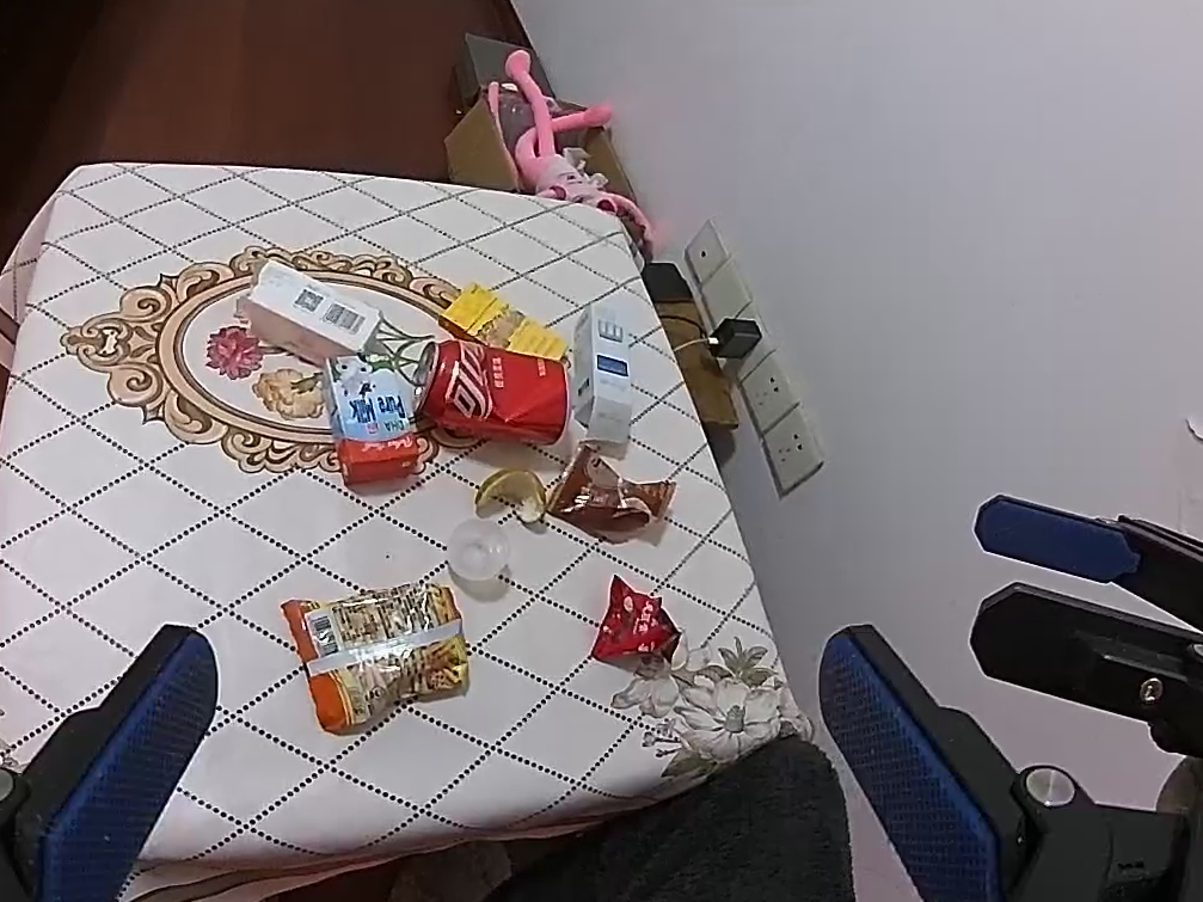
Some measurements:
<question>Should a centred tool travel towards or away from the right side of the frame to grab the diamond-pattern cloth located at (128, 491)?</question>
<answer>away from</answer>
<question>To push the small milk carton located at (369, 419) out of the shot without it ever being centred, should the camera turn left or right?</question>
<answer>right</answer>
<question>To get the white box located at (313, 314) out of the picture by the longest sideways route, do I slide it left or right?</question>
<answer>right</answer>
